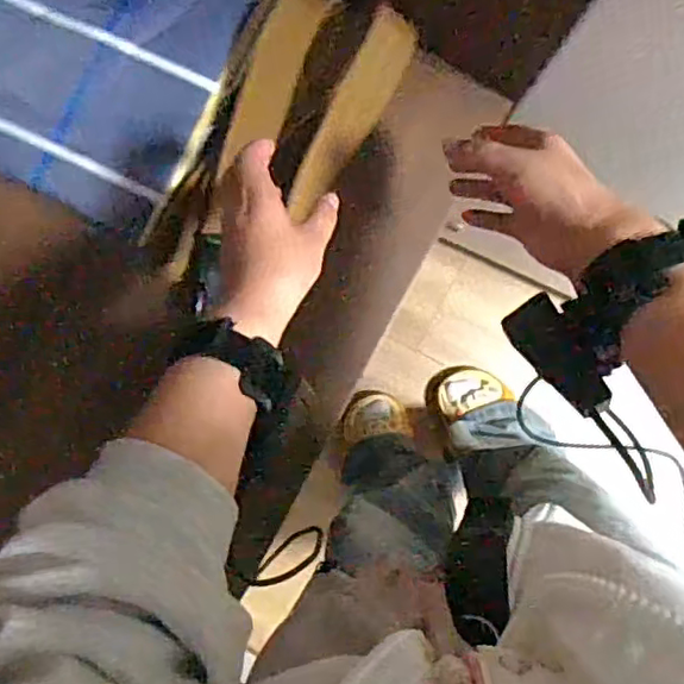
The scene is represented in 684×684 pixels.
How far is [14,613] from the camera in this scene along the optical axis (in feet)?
0.775

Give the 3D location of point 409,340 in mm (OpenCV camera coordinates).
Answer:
(115, -2, 1264)

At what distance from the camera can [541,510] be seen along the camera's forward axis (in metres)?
0.527

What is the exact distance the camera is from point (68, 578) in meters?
0.259

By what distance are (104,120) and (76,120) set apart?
2.3 centimetres

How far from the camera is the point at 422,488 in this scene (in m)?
0.965

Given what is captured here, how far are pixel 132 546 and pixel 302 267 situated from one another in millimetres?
212

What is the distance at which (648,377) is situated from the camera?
375 millimetres

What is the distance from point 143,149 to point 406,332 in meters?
0.724

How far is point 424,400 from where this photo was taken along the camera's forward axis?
1.261m

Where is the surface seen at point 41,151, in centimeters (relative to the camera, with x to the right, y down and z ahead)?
(-26.1, -16.5, 60.0)

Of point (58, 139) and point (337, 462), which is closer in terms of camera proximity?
point (58, 139)

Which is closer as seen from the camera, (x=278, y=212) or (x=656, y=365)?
(x=656, y=365)

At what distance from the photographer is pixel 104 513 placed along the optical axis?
0.968ft

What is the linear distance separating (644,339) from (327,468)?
0.852 metres

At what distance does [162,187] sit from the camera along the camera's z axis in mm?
600

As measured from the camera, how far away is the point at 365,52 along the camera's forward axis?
54.9 cm

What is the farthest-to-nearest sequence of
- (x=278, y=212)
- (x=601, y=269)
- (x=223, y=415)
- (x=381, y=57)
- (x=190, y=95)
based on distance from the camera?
(x=190, y=95), (x=381, y=57), (x=278, y=212), (x=601, y=269), (x=223, y=415)

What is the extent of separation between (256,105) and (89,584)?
48.6 cm

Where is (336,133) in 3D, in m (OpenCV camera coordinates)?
(-0.006, -0.161, 0.558)

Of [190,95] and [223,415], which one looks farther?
[190,95]

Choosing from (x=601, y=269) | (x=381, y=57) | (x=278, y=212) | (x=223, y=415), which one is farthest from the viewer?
(x=381, y=57)

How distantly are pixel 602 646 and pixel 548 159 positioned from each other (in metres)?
0.307
